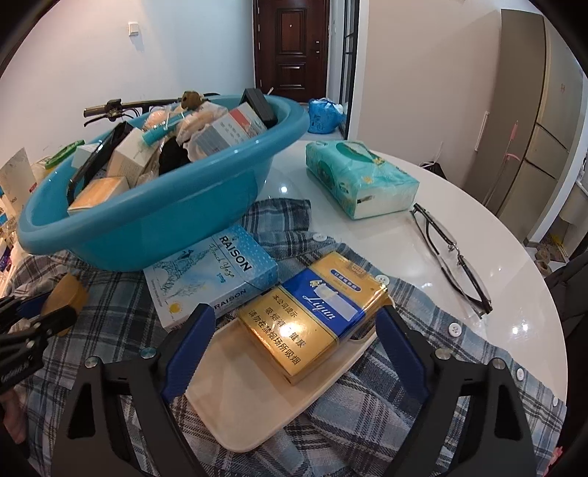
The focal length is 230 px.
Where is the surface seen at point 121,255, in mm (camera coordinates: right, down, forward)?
(-123, 7, 128)

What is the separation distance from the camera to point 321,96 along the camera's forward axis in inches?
124.51

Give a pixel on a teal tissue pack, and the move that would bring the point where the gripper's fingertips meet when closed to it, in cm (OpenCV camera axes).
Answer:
(360, 179), offset (6.3, -9.9, 7.4)

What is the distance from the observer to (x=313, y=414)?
0.099 m

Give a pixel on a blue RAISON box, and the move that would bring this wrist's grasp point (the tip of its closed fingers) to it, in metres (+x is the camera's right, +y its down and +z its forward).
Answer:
[217, 271], offset (-0.051, -0.019, 0.014)

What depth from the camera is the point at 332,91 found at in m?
2.720

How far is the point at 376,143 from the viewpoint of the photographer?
1.264 metres

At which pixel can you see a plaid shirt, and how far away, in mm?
(376,410), 91 mm

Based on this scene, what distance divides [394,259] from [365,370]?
10.5 cm

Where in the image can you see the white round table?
[496,220]

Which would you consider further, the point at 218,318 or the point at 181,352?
the point at 218,318

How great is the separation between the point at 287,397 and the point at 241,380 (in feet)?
0.094

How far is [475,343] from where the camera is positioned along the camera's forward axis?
12.5 centimetres

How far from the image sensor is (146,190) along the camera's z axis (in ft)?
0.282

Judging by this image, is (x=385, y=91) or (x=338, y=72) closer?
(x=385, y=91)

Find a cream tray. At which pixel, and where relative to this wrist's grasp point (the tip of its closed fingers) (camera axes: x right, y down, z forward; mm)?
(235, 403), offset (-34, 53, -28)

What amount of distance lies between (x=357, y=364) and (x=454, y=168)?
175.2cm

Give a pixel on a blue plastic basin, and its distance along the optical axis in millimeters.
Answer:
(147,227), 119 millimeters

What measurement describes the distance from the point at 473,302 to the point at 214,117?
295 millimetres

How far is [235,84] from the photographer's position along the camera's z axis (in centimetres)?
222.2

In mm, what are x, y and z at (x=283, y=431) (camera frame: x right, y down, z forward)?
(-5, 103, 93)

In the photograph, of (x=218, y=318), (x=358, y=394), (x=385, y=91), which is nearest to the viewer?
(x=358, y=394)

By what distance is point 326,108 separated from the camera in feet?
6.806
